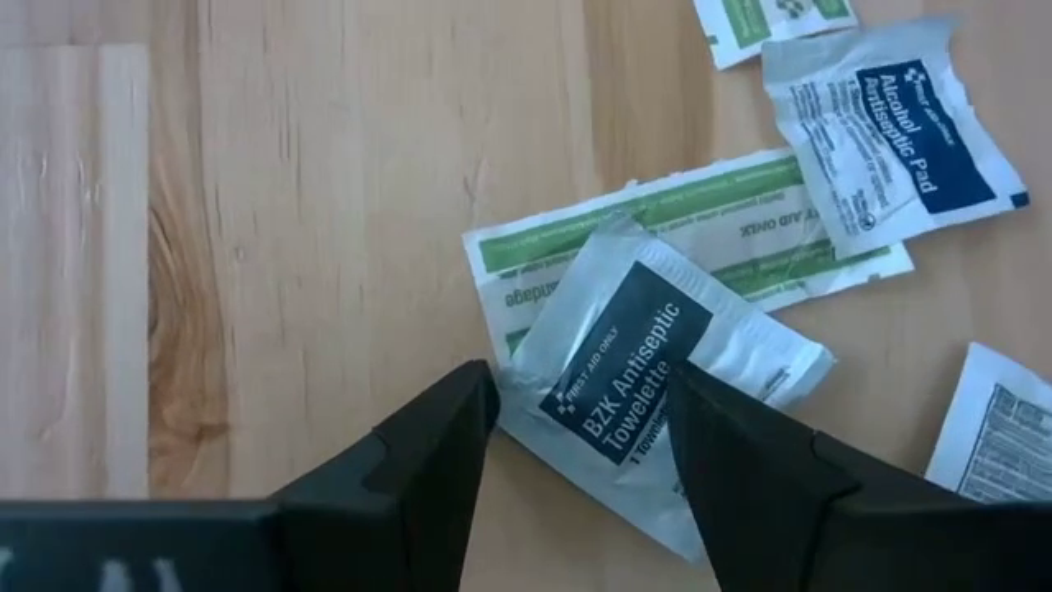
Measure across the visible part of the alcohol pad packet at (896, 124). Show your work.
Physical size ≈ 4.1 cm
Edges: (795, 155), (970, 102)
Size in the image = √((970 - 795)² + (155 - 102)²) = 183 px
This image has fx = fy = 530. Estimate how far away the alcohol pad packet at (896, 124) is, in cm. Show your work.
Distance from the camera = focal length · physical size / size in the image = 530 · 4.1 / 183 = 11.9 cm
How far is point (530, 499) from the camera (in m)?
0.114
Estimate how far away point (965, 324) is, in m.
0.119
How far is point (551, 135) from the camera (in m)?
0.116
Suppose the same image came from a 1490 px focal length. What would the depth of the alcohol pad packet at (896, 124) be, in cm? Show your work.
Distance from the camera = focal length · physical size / size in the image = 1490 · 4.1 / 183 = 33.4 cm
